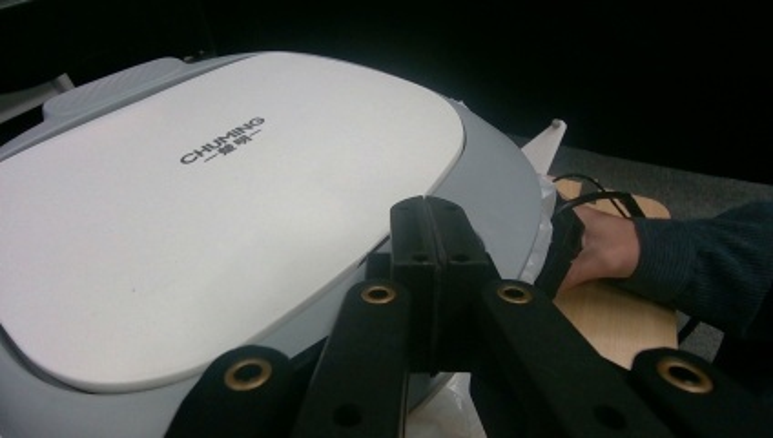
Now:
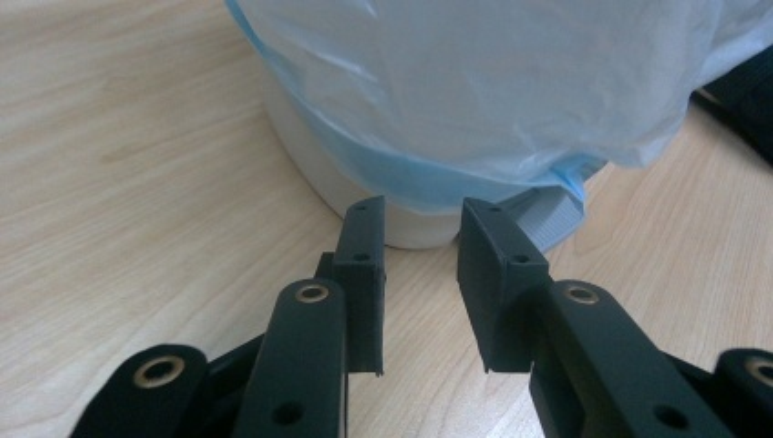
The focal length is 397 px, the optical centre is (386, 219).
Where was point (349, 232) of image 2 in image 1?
on the gripper
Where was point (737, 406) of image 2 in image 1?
on the gripper
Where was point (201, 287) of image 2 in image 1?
out of view
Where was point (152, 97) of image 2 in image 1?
out of view
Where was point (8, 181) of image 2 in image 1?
out of view
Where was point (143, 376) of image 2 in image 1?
on the gripper
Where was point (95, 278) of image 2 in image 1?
out of view
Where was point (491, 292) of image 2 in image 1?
on the gripper
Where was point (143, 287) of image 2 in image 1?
out of view
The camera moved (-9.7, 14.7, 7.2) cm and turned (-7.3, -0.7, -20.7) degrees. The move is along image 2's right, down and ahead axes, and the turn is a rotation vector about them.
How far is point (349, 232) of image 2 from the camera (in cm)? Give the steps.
Match in image 1: it moves with the camera, so can't triangulate
Depth ≈ 8.9 cm
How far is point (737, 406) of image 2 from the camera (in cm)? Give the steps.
Match in image 1: it moves with the camera, so can't triangulate
Depth ≈ 5.6 cm
